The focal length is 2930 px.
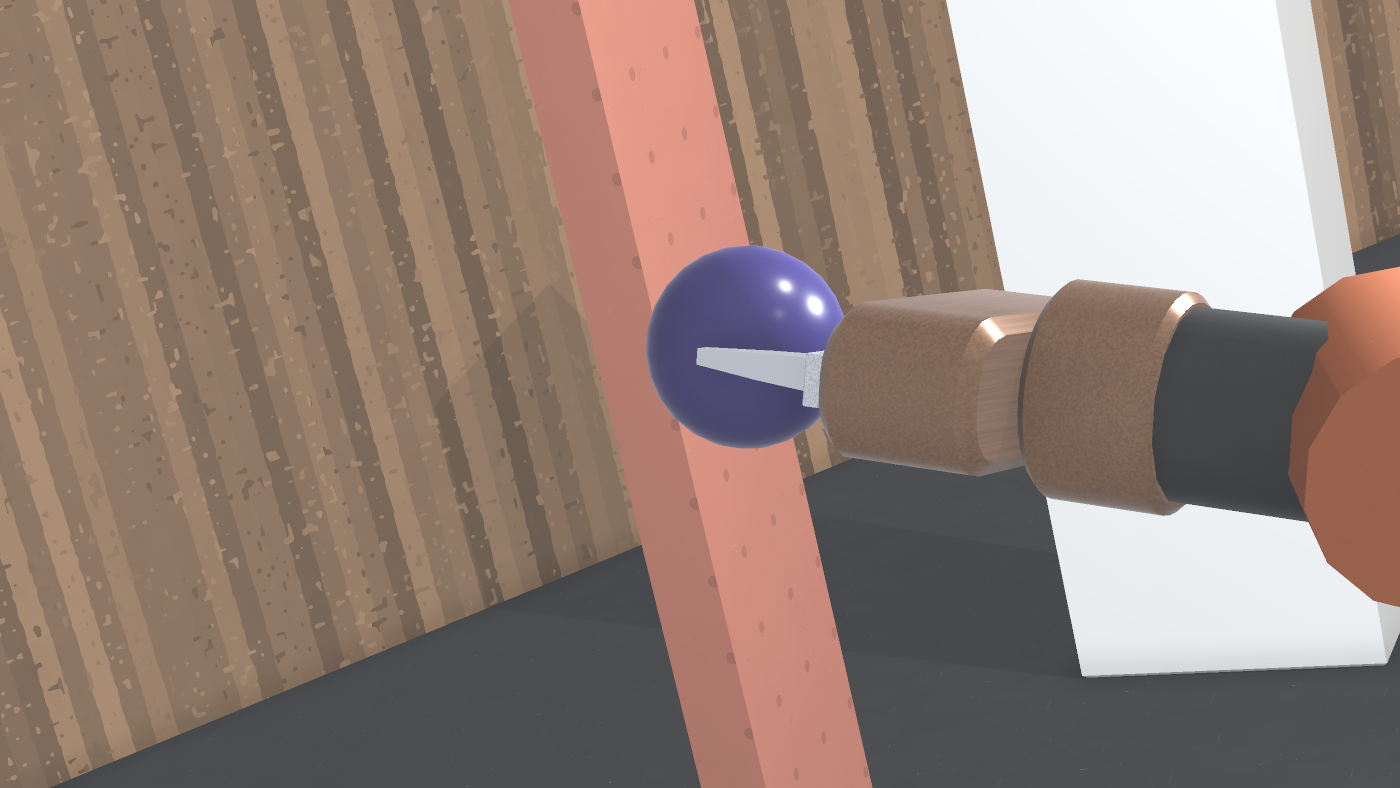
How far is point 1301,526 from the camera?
279.9 cm

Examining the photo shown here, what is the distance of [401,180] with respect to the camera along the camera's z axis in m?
3.404

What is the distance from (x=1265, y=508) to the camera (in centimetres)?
86.2

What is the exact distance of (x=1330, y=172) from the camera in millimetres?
2769

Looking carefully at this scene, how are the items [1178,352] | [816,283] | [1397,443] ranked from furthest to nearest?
[816,283] > [1178,352] > [1397,443]

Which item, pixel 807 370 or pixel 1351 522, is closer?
pixel 1351 522

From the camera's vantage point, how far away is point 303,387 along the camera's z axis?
338.1cm

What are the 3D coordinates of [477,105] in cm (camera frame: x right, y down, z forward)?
(-26.1, -33.9, 343.8)

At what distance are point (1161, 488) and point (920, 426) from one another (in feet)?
0.252

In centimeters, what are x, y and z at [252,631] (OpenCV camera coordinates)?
(-51.9, 27.5, 339.4)

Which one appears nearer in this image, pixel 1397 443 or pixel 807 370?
pixel 1397 443

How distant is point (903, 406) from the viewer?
2.830 ft

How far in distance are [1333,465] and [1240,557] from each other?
2056 mm

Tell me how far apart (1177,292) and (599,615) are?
2578 millimetres

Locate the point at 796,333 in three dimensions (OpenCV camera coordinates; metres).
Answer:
(0.031, -0.019, 0.933)

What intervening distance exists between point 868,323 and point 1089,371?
0.220 ft

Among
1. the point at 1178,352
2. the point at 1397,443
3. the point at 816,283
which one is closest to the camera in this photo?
the point at 1397,443

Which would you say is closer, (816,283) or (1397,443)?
(1397,443)

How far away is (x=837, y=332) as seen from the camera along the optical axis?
2.876ft

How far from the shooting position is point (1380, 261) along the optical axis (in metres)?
4.070

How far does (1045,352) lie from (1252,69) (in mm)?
1850

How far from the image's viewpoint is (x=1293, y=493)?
0.849m

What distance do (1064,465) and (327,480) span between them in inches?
102.08
